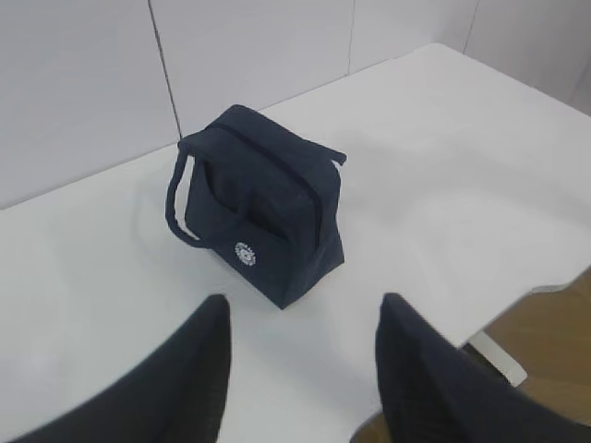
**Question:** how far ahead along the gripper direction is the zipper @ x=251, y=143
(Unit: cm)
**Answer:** About 41.6 cm, forward only.

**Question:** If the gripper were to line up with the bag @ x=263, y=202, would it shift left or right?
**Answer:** The answer is left.

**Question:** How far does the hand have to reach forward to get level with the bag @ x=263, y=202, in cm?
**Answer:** 35.6 cm forward.

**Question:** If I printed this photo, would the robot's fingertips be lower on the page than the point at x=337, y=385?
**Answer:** No.

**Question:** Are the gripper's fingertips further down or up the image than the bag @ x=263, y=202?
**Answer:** The gripper's fingertips are further down in the image.

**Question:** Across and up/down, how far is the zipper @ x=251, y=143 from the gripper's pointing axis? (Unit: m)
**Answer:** Shift 0.056 m to the left and 0.047 m down.

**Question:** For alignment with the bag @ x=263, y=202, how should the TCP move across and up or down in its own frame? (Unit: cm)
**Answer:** The sideways and vertical offset from the gripper's axis to the bag @ x=263, y=202 is 3.9 cm to the left and 9.8 cm down.

